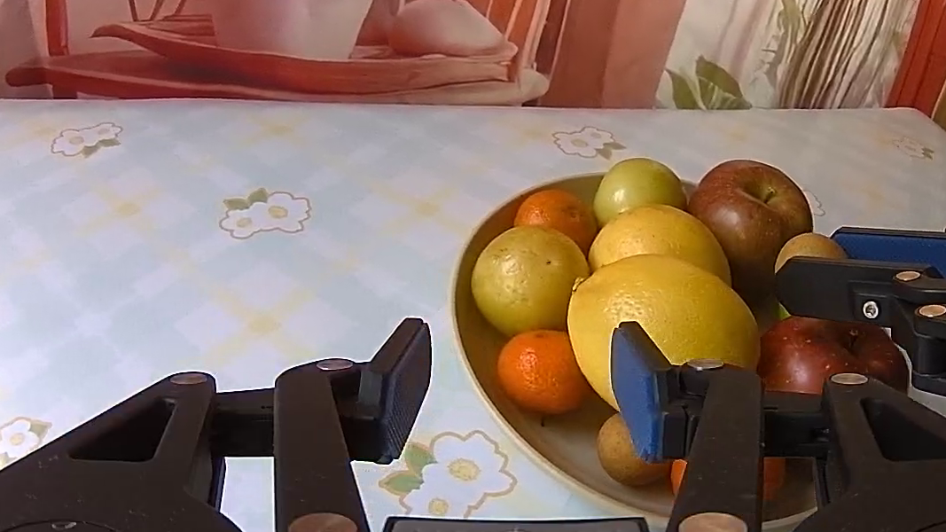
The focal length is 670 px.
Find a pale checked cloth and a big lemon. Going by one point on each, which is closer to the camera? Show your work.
Pale checked cloth: pixel (88, 253), depth ≈ 26.1 cm
Big lemon: pixel (664, 315), depth ≈ 19.0 cm
Depths: 19.0 < 26.1
Answer: big lemon
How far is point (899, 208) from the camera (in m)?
0.408
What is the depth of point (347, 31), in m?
0.481
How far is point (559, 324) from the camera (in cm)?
24.2
